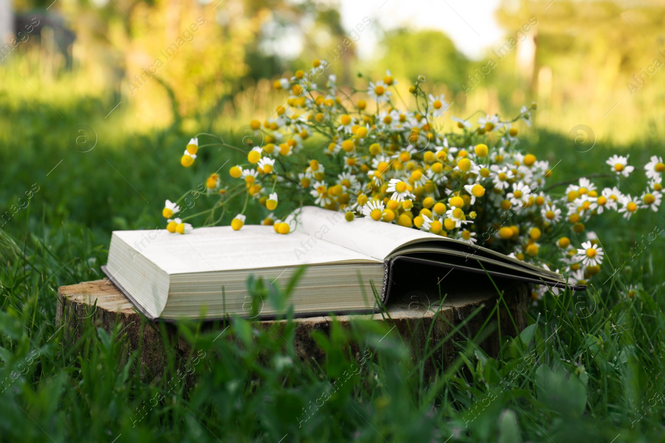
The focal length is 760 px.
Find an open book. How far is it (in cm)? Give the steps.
Position in the image: (279, 256)
Endpoints: (106, 273), (584, 286)
Apparent span = √((584 − 106)² + (286 − 273)²) = 478 px
True span ≈ 26.1 cm
Distance = focal length × true span ÷ apparent span = 760 × 26.1 ÷ 478 = 41.5 cm
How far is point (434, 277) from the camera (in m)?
0.45
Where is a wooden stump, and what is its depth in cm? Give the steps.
Position in the image: (398, 314)
Endpoints: (59, 324), (525, 321)
Apparent span = √((525 − 59)² + (324 − 321)²) = 466 px
True span ≈ 25.9 cm
Distance = focal length × true span ÷ apparent span = 760 × 25.9 ÷ 466 = 42.2 cm
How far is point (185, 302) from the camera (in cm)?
38.9
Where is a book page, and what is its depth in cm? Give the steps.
Position in the image: (232, 248)
Endpoints: (113, 232), (380, 260)
Apparent span = √((380 − 113)² + (260 − 232)²) = 268 px
True span ≈ 15.6 cm
Distance = focal length × true span ÷ apparent span = 760 × 15.6 ÷ 268 = 44.2 cm
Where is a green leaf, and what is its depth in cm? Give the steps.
Position in the image: (560, 390)
Endpoints: (536, 370), (583, 409)
Apparent span = √((583 − 536)² + (409 − 370)²) = 61 px
True span ≈ 3.0 cm
Distance = focal length × true span ÷ apparent span = 760 × 3.0 ÷ 61 = 37.4 cm
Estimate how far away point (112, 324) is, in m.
0.42
